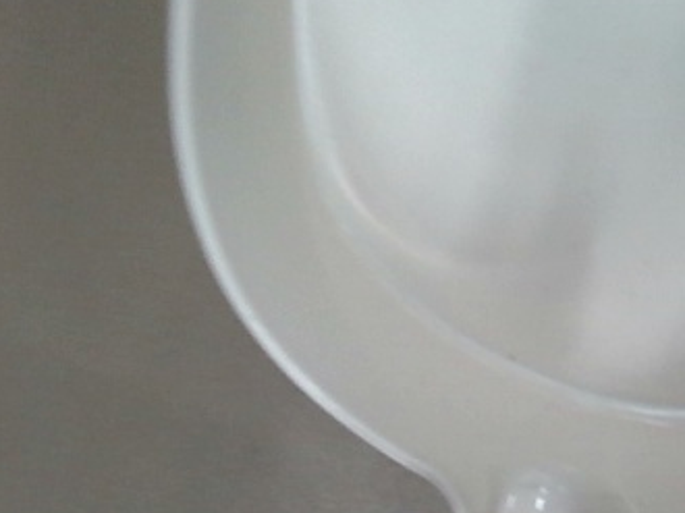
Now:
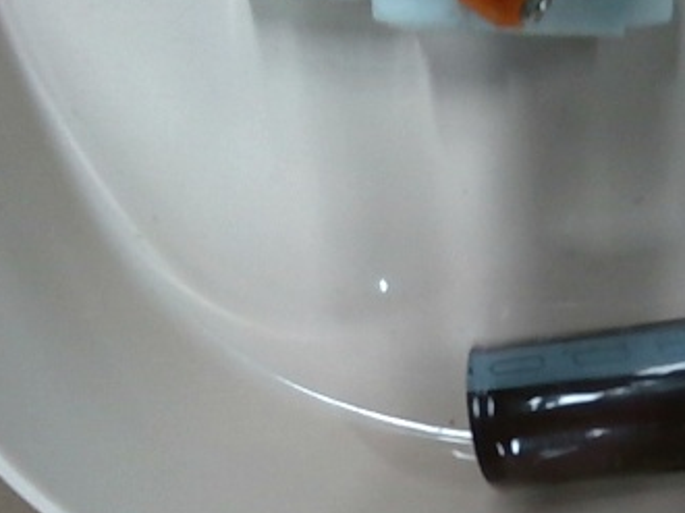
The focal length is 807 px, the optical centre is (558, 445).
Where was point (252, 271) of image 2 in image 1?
[406, 137]
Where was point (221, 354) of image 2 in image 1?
[361, 191]
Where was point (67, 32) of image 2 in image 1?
out of view
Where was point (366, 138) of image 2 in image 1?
[532, 68]
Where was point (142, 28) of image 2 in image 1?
out of view
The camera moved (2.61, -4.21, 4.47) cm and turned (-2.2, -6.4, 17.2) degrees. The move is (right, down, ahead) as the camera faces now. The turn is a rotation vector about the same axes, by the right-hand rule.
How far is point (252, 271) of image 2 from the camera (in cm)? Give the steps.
Match in image 1: (406, 137)
Lens distortion: small
With the camera's turn undone = (406, 137) rotated by (2.2, 6.4, -17.2) degrees = (407, 154)
Disparity in x = 407 - 252 = 155 px
Pixels from centre = 407 - 558 = -151 px
Depth = (focal length * move right - pixels from centre * move ahead) / disparity = (807 * 2.61 - (-151) * 4.47) / 155 = (2106.27 - (-674.97)) / 155 = 2781.24 / 155 = 17.9 cm
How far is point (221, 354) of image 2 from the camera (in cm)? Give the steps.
Match in image 1: (361, 191)
Lens distortion: small
With the camera's turn undone = (361, 191) rotated by (2.2, 6.4, -17.2) degrees = (382, 220)
Disparity in x = 382 - 221 = 161 px
Pixels from centre = 382 - 558 = -176 px
Depth = (focal length * move right - pixels from centre * move ahead) / disparity = (807 * 2.61 - (-176) * 4.47) / 161 = (2106.27 - (-786.72)) / 161 = 2892.99 / 161 = 18.0 cm
